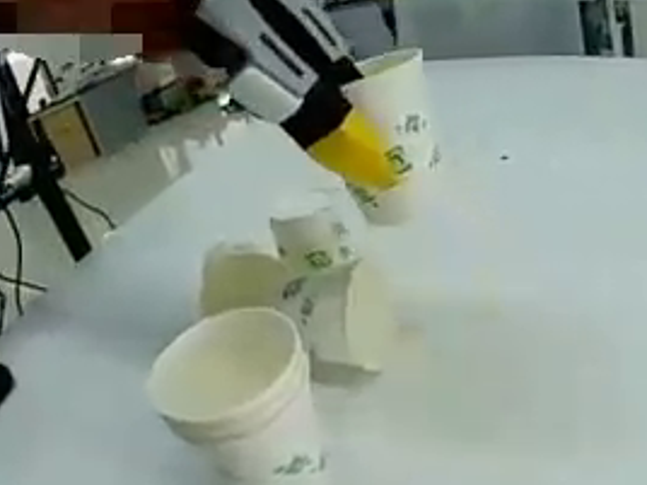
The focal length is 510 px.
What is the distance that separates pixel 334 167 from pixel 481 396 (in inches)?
6.42

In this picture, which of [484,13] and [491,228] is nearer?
[491,228]

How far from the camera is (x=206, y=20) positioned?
0.202 meters

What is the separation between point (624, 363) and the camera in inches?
10.88

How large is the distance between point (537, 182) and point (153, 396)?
444 millimetres

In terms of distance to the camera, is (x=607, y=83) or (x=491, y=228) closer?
(x=491, y=228)

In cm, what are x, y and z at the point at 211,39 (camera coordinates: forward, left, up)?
(20.8, 4.8, 9.1)

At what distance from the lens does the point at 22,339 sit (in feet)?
1.677

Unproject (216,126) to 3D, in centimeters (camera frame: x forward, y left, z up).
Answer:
(430.9, 92.8, 103.0)

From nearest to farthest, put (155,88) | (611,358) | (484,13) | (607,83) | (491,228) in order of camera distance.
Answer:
(611,358) < (491,228) < (607,83) < (484,13) < (155,88)

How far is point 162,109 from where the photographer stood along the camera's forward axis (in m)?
5.089

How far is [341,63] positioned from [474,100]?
609mm

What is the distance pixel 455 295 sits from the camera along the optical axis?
38.1 cm

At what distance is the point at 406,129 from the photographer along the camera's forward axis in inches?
10.10

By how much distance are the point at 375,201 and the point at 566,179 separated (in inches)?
12.71

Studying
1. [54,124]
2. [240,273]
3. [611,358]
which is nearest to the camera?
[611,358]

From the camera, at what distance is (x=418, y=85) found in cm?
25.7

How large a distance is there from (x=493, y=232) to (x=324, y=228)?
168 millimetres

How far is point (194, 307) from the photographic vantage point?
46.4 cm

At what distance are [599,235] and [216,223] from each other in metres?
0.434

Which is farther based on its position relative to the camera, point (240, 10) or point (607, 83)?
point (607, 83)

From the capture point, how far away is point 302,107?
0.230m

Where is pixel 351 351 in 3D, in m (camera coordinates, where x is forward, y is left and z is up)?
(0.300, -0.017, -0.065)
